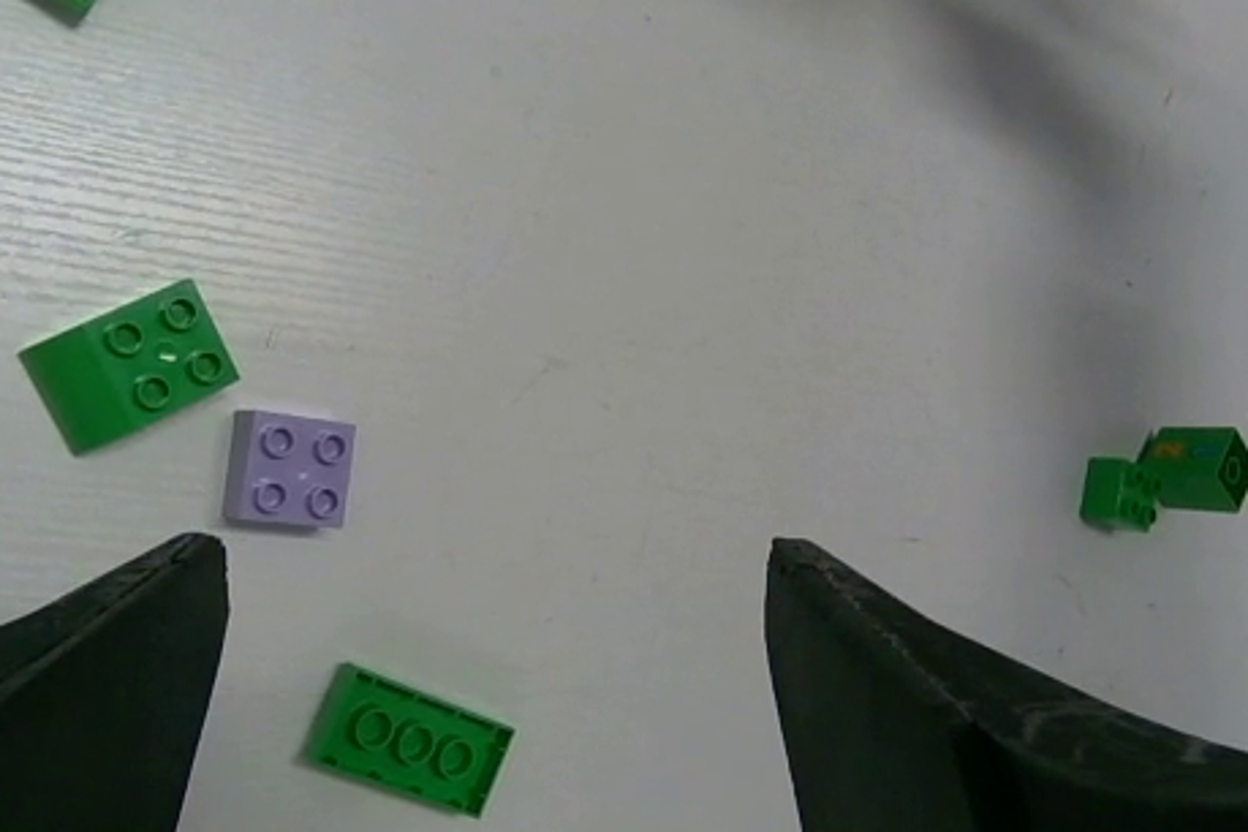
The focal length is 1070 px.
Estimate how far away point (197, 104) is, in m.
0.311
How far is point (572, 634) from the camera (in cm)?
38.1
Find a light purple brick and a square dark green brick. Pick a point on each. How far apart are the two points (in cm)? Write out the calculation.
Light purple brick: at (286, 458), depth ≈ 30.7 cm
Square dark green brick: at (129, 368), depth ≈ 28.6 cm
Difference in the image plane ≈ 4.5 cm
Depth difference = 30.7 − 28.6 = 2.1 cm
Total distance = √(difference in the image plane² + depth difference²) = √(4.5² + 2.1²) = 5.0 cm
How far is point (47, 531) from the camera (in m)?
0.292
